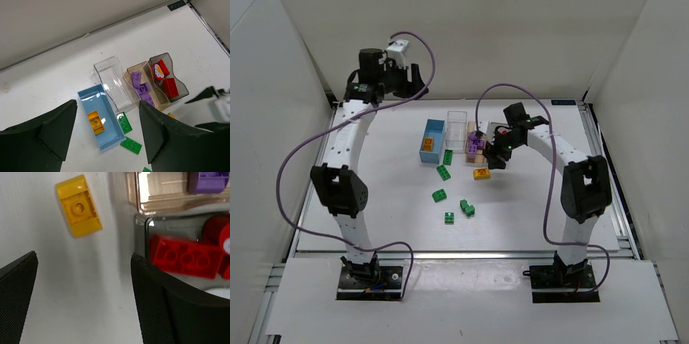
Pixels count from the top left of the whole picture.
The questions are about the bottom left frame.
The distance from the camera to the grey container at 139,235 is 9.6 inches.
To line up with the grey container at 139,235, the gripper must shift right.
